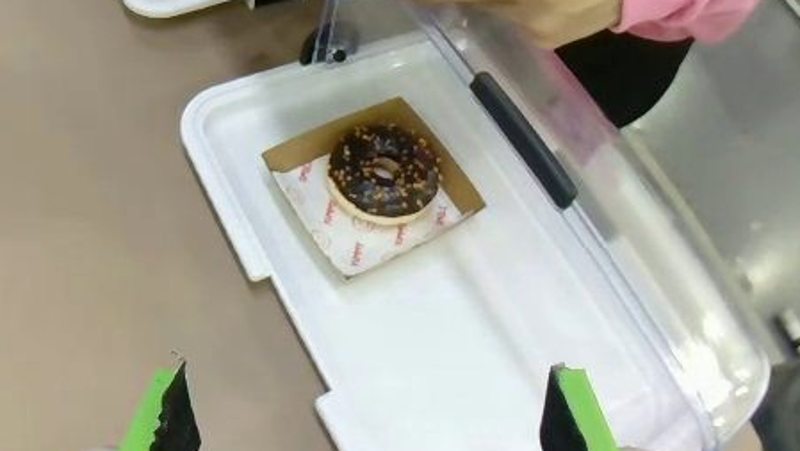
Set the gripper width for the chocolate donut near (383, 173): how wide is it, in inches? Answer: approximately 3.6 inches
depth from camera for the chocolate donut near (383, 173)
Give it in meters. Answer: approximately 0.526 meters
